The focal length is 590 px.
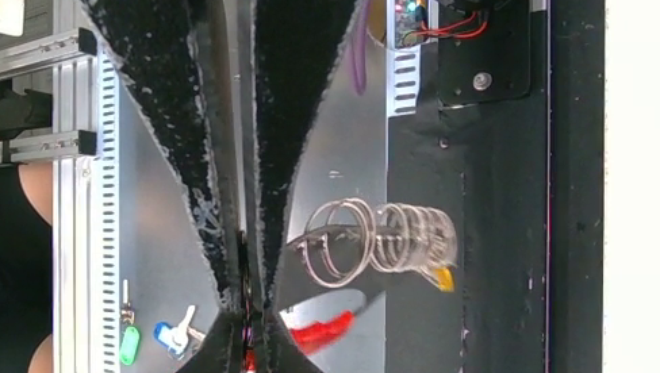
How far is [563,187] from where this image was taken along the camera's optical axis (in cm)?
46.4

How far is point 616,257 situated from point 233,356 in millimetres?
407

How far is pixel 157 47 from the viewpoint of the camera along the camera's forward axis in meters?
0.081

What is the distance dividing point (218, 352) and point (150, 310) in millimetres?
578

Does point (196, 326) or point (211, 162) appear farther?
point (196, 326)

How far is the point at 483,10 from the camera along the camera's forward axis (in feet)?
1.596

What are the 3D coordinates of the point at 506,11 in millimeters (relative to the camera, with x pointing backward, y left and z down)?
(-482, -133, -133)

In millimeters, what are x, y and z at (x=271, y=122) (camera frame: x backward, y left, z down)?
(-91, 9, -10)

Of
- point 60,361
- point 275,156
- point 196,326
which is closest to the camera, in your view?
point 275,156

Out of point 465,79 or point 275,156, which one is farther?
point 465,79

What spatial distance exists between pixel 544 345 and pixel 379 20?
302 millimetres

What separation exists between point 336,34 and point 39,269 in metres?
0.965

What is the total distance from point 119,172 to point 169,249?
4.69 inches

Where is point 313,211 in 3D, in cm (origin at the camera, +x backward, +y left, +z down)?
(-55.4, 1.7, 2.4)

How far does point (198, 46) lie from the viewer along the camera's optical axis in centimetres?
8.3

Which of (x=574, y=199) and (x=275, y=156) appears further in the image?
(x=574, y=199)

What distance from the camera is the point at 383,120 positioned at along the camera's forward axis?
1.730ft

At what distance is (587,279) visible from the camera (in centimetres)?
45.0

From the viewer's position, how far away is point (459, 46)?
19.56 inches

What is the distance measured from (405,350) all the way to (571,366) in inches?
5.04

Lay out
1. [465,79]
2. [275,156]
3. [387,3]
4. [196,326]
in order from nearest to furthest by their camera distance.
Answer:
[275,156]
[465,79]
[387,3]
[196,326]

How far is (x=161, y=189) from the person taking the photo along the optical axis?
64.1 centimetres

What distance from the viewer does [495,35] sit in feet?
1.589
